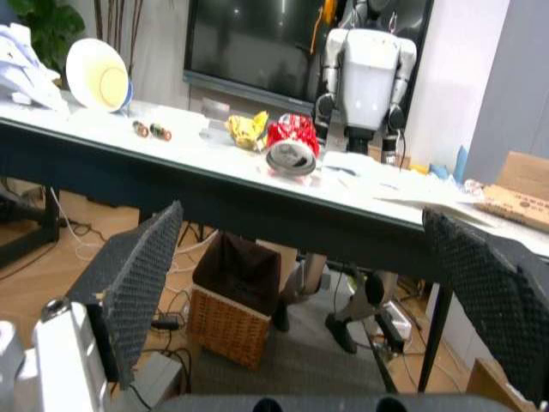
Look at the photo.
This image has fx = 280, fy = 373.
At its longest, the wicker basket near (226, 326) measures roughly 296 mm.
